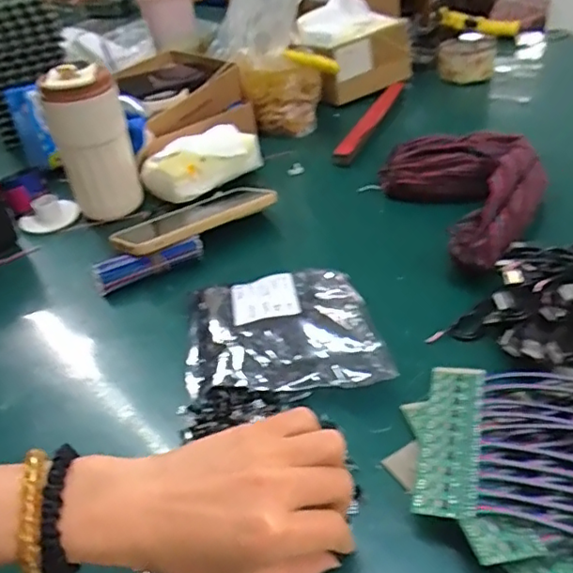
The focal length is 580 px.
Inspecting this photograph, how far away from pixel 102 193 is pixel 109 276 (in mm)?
137

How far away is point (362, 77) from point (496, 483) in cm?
68.0

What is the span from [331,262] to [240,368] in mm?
250

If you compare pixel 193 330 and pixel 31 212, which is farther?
pixel 31 212

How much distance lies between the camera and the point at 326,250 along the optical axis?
638 millimetres

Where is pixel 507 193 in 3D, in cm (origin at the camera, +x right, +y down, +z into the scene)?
(19.5, -8.2, 51.0)

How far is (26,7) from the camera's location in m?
0.904

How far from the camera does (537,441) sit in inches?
13.62

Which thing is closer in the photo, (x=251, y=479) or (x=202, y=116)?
(x=251, y=479)

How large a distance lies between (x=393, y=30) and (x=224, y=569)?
0.813 metres

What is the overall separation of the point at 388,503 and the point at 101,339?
0.921 feet

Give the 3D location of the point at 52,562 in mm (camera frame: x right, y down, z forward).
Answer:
(-103, 121, 255)

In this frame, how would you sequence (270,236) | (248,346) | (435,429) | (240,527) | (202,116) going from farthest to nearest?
(202,116) → (270,236) → (248,346) → (435,429) → (240,527)

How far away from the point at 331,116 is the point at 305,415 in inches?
24.57

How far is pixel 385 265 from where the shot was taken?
62.6cm

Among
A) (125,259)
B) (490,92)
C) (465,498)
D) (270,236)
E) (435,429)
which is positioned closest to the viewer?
(465,498)

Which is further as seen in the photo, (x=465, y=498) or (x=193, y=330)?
(x=193, y=330)

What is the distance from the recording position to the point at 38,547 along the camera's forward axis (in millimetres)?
253

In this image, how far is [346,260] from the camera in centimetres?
63.3

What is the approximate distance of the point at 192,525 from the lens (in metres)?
0.254

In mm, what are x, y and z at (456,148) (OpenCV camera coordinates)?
(182, -147, 616)

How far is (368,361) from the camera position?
0.414m

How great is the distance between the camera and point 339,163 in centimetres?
71.7
